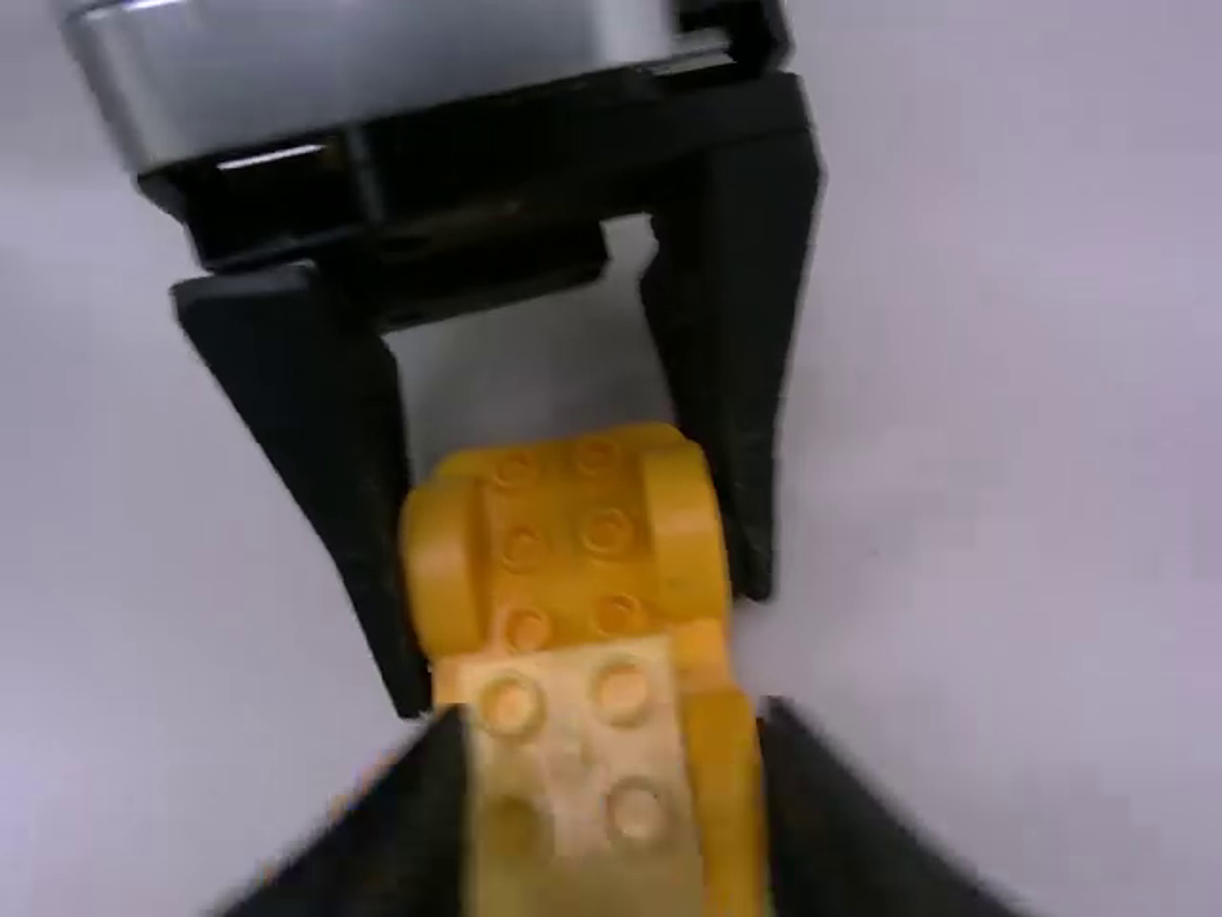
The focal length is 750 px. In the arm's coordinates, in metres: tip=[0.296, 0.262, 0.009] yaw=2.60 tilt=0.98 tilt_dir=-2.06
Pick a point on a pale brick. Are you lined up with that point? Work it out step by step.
Pale brick: pixel (583, 767)
Where the gripper would land, going straight down: (623, 753)
Error right in the picture: about -0.006 m
Error up in the picture: about -0.002 m
Picture right, in the arm's axes = (cos(yaw), sin(yaw)) = (cos(2.60), sin(2.60)) = (-0.857, 0.516)
Picture up, in the arm's axes = (-sin(yaw), cos(yaw)) = (-0.516, -0.857)
Move = error right * picture right + error up * picture up = -0.006 * (-0.857, 0.516) + (-0.002) * (-0.516, -0.857) = (0.006, -0.001) m
New position = tip + move = (0.296, 0.262) + (0.006, -0.001) = (0.302, 0.261) m
Length of the move = sqrt(0.006^2 + (-0.001)^2) = 0.006 m
Lined up (within 0.02 m)? 0.006 < 0.02, so yes
